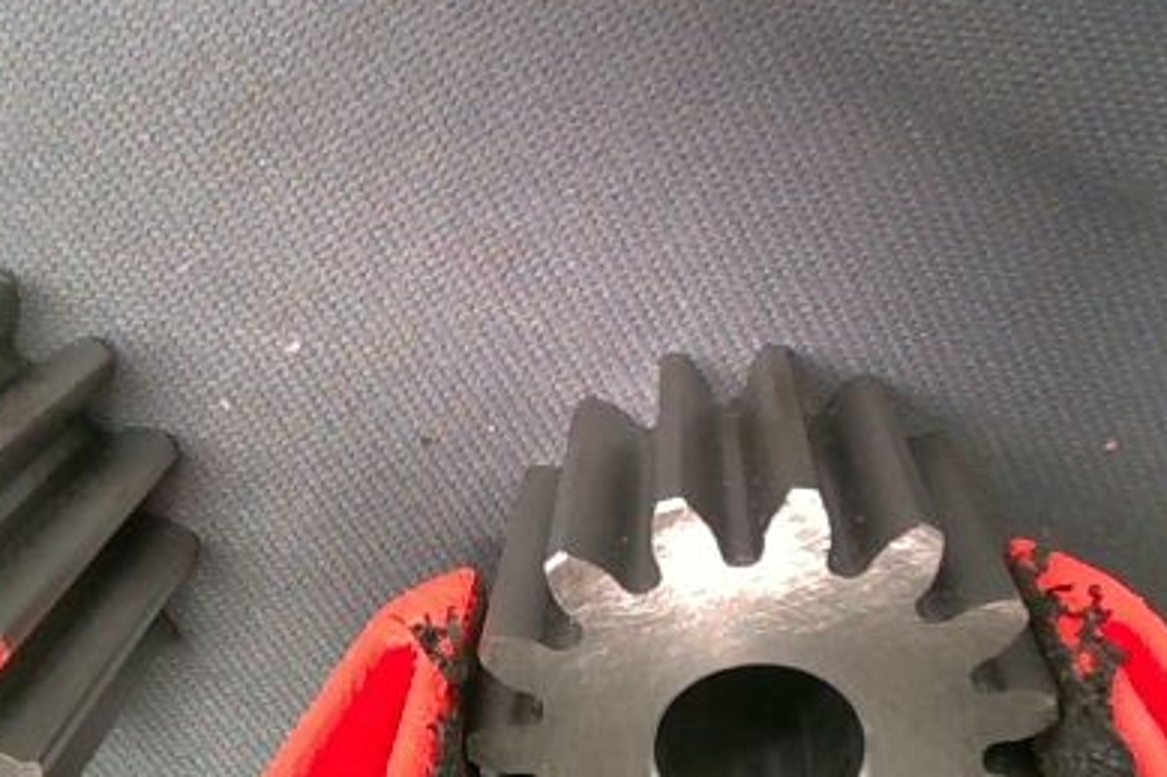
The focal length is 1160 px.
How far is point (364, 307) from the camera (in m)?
0.098
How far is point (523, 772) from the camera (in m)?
0.079
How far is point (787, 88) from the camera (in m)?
0.091
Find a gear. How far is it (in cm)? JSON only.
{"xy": [751, 700], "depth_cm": 8.9}
